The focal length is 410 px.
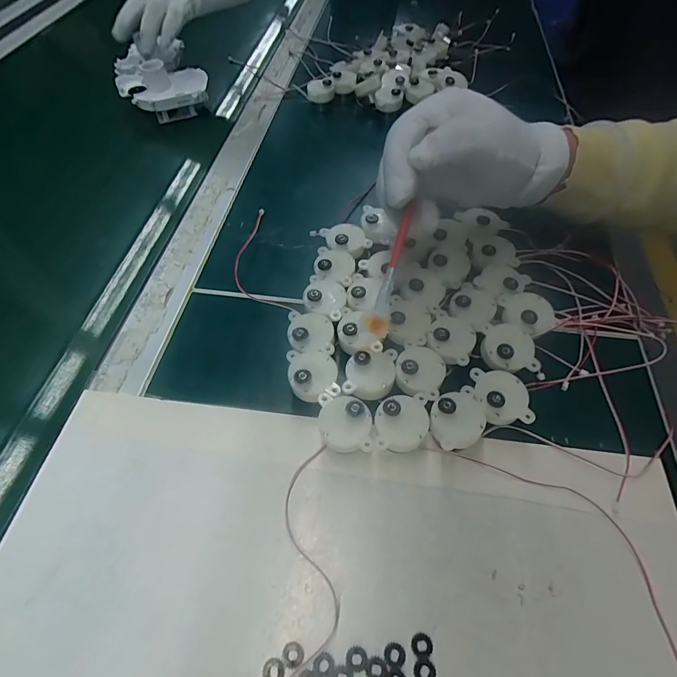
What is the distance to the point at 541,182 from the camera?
27.8 centimetres

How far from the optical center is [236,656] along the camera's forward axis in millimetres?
201

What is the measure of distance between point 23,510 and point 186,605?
11.8cm

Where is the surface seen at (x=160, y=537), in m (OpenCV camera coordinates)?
(-0.101, 0.113, 0.231)

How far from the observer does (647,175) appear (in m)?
0.284

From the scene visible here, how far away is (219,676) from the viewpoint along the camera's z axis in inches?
7.73

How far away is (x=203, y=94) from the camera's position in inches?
18.85

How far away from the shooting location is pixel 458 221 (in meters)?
0.339

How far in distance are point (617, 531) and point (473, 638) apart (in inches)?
3.98

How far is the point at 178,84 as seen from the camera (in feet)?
1.576

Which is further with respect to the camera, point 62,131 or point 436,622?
point 62,131

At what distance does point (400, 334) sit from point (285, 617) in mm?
178

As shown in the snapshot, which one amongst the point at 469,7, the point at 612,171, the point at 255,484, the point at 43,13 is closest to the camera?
the point at 255,484

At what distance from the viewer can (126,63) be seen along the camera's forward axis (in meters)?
0.507

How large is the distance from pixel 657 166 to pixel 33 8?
6.289ft

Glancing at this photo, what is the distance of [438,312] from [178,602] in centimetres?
23.4

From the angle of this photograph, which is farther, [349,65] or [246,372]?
[349,65]

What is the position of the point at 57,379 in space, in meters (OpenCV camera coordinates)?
(-0.203, 0.030, 0.296)

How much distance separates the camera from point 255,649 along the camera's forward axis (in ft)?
0.668

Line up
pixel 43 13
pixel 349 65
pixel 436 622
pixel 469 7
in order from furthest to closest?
1. pixel 43 13
2. pixel 469 7
3. pixel 349 65
4. pixel 436 622

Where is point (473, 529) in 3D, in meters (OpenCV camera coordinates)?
(0.077, 0.109, 0.234)

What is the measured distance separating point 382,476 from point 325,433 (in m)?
0.046

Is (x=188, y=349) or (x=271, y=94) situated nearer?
(x=188, y=349)
